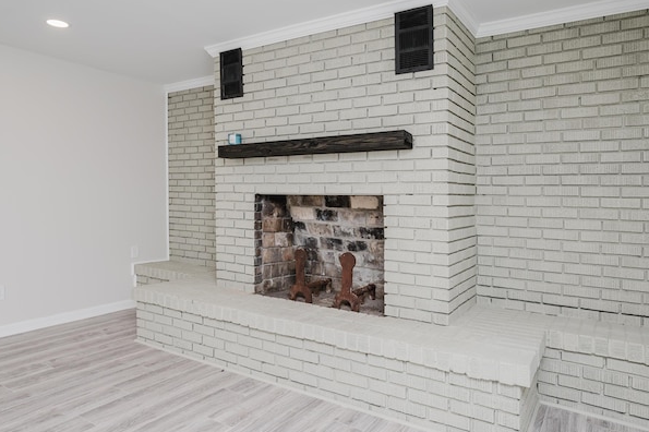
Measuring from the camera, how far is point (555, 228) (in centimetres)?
316

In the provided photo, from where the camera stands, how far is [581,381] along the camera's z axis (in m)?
2.68

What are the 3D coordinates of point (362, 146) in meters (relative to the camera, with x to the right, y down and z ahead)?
(0.25, -0.45, 2.97)

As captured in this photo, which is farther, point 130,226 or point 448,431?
point 130,226

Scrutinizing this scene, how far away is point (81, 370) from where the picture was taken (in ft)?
10.8

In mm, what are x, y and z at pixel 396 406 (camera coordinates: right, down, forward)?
(417, 1103, 2626)

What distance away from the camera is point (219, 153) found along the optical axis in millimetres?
3730

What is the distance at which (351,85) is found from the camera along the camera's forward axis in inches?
126

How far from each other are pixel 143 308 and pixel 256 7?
8.60ft

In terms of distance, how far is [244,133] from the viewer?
377 centimetres

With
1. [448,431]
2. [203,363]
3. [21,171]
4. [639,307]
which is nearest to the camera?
[448,431]

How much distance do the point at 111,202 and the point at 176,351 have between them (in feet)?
6.57

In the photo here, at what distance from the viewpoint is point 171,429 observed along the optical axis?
2.49 metres

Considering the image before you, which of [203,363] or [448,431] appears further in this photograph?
[203,363]

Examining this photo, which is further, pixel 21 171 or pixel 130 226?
pixel 130 226

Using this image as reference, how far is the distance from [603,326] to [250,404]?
2.28 metres

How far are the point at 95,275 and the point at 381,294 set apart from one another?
2.98 m

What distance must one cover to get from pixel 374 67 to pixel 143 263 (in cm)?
348

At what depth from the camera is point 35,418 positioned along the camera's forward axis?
2606 millimetres

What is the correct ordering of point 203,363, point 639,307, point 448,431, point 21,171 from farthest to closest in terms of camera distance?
point 21,171, point 203,363, point 639,307, point 448,431

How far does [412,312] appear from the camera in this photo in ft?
9.87

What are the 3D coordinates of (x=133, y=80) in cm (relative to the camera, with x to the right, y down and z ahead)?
(-211, -150, 504)

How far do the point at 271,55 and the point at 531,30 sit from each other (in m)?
1.92
